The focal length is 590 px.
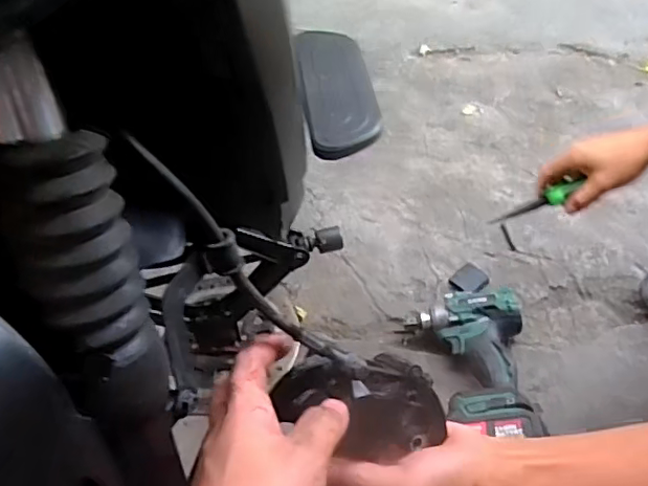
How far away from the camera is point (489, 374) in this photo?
2.231 feet

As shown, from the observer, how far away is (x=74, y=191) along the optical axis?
0.213 meters

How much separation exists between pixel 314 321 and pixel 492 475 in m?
0.435

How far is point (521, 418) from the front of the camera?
608 mm

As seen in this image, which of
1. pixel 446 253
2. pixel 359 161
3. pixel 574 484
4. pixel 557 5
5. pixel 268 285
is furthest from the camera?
pixel 557 5

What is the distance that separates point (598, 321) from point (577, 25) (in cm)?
77.6

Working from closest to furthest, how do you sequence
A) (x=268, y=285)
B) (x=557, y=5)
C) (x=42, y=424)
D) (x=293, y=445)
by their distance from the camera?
1. (x=42, y=424)
2. (x=293, y=445)
3. (x=268, y=285)
4. (x=557, y=5)

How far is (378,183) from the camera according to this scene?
972 mm

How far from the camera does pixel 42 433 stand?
0.226 meters

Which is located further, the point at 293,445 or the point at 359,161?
the point at 359,161

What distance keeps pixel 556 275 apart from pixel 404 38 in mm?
667

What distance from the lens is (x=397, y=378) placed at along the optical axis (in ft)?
1.373

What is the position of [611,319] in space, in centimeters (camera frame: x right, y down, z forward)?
(38.2, 10.2, 77.8)

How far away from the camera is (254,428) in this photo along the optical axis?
0.291m

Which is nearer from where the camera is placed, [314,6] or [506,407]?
[506,407]

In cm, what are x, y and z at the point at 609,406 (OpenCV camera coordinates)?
(33.4, 19.1, 68.5)

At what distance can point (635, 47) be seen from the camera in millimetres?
1218

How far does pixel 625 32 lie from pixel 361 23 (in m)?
0.562

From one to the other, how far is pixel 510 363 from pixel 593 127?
55.5 cm

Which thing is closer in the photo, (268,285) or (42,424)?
(42,424)

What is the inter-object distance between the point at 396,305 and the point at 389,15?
768 mm

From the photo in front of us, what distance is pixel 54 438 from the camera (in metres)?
0.229

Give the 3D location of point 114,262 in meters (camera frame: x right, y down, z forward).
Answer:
(-0.081, 0.007, 0.232)
